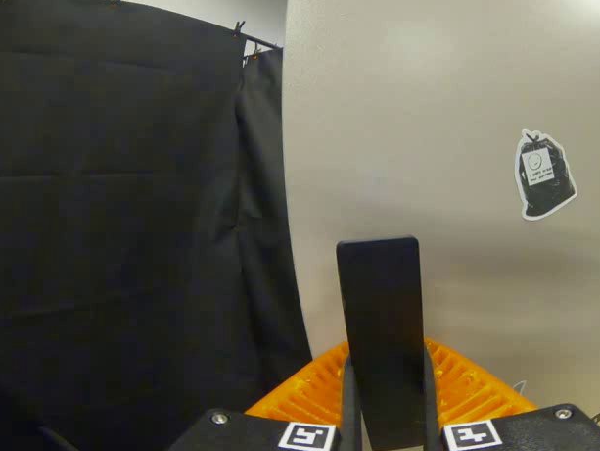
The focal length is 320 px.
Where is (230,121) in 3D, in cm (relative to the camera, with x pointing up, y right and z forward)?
(42.7, -27.8, 112.1)

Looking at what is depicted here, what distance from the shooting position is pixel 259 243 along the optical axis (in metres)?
1.034

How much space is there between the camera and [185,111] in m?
0.991

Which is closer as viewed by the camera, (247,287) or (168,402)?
(168,402)

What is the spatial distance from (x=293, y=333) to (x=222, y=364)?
0.873 feet

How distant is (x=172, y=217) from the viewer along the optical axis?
3.059 ft

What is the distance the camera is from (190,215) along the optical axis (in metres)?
0.976

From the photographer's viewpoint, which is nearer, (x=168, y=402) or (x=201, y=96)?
(x=168, y=402)

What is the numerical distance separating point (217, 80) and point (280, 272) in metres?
0.834

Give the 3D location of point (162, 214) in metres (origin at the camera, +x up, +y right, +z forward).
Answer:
(0.031, -0.421, 0.910)

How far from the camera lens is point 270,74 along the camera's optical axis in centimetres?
116.2

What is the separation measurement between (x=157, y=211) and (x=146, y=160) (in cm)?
17.4

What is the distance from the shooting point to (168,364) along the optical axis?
0.820 metres

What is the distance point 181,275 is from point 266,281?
0.273 metres

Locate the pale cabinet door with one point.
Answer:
(446, 85)

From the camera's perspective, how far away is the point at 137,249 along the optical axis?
0.838m

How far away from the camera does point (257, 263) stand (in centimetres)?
102.9
